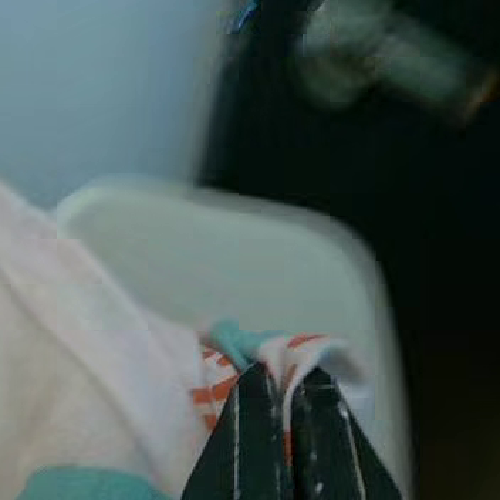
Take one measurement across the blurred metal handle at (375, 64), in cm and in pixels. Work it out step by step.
Real size ≈ 14.6 cm
Opposite edges: (305, 16), (464, 126)
Size in pixels = √((464 - 305)² + (126 - 16)²) = 193 px
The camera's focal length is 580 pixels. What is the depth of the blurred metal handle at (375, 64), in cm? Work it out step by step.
Distance = focal length × real size / size in pixels = 580 × 14.6 / 193 = 43.9 cm
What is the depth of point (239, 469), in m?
0.075
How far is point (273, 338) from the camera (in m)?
0.104
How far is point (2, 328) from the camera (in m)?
0.102
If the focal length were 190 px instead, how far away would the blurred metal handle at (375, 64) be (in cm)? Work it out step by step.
Distance = focal length × real size / size in pixels = 190 × 14.6 / 193 = 14.4 cm
